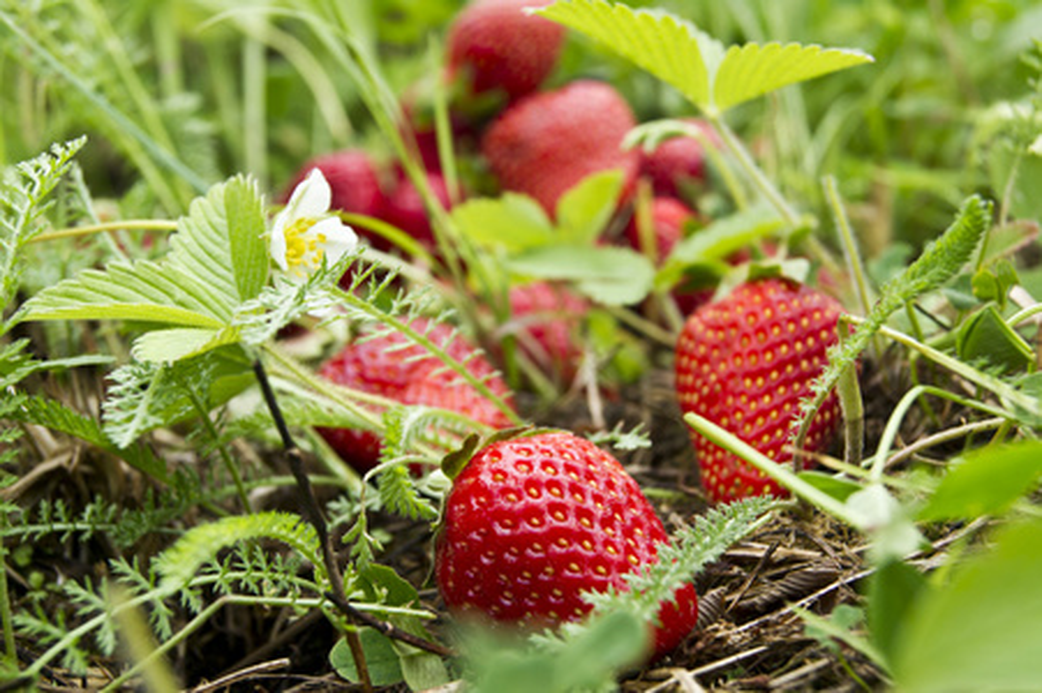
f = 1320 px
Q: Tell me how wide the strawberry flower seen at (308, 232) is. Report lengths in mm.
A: 17 mm
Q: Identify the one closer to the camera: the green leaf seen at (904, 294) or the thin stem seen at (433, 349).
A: The green leaf
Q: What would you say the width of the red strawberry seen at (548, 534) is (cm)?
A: 2.8 cm
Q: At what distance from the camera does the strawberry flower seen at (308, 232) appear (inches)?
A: 8.1 in
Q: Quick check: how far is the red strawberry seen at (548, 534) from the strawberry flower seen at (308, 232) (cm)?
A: 6.1 cm
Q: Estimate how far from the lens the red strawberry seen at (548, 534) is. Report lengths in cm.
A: 18.7 cm
